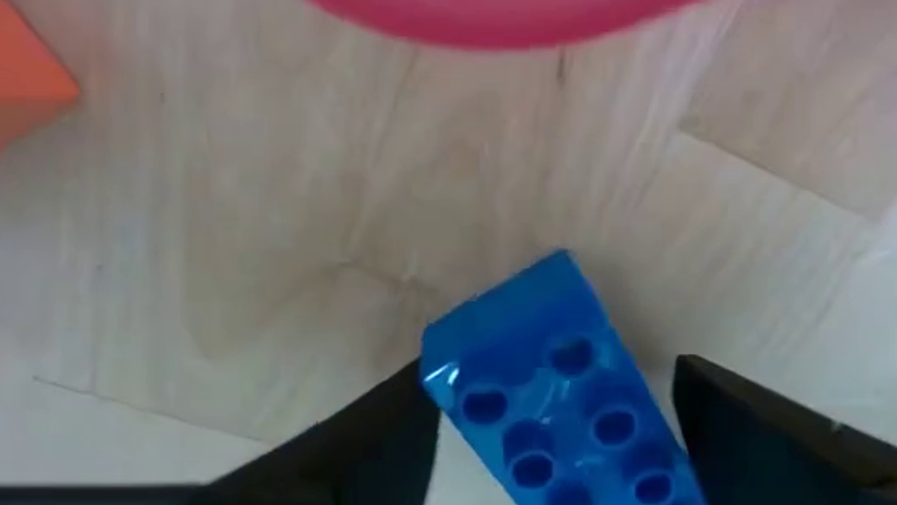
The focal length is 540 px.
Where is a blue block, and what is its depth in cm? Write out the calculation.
Pixel: (533, 381)
Edges: (496, 478), (648, 391)
Size in pixels = √((648 − 496)² + (478 − 391)²) = 175 px
Actual size ≈ 3.0 cm
Depth = focal length × actual size ÷ size in pixels = 540 × 3.0 ÷ 175 = 9.3 cm
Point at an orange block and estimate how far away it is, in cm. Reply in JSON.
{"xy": [27, 90], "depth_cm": 7.4}
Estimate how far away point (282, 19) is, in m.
0.081
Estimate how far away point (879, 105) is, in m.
0.096
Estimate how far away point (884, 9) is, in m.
0.090
